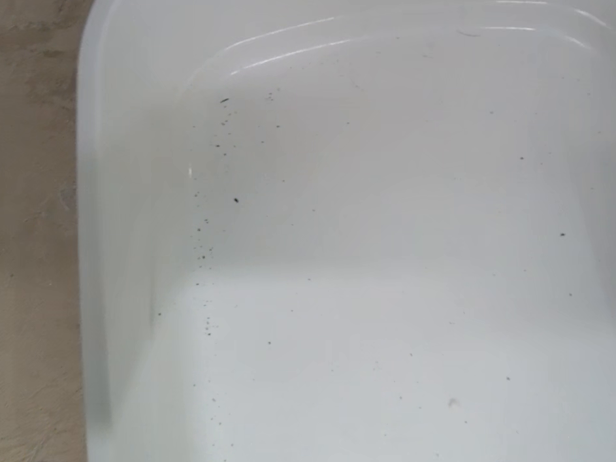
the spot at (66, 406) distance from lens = 22.6 cm
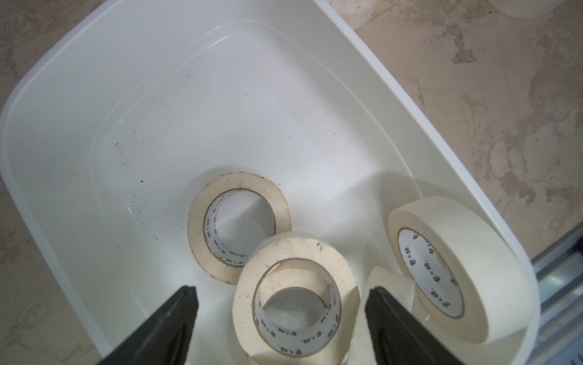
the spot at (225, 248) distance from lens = 25.9 cm
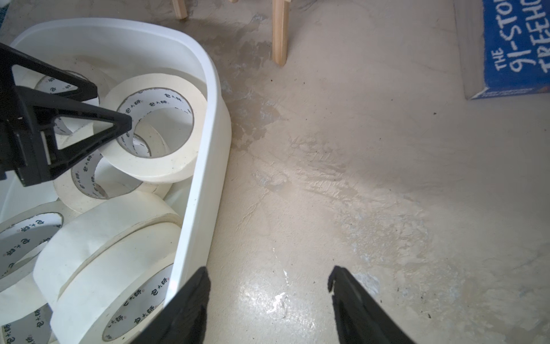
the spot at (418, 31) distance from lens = 22.5 cm
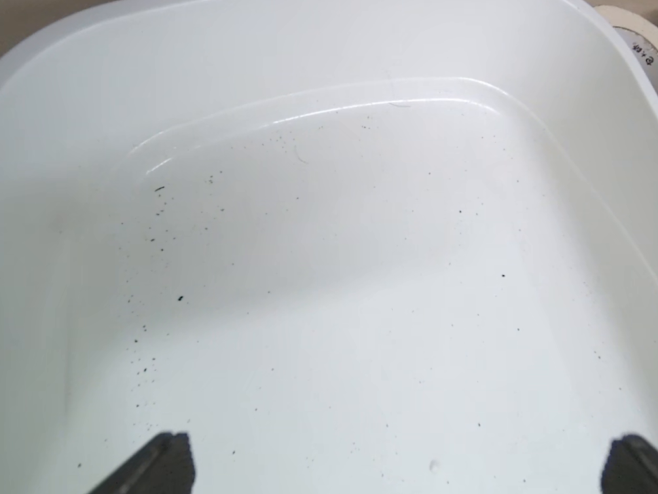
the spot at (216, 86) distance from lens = 23.7 cm
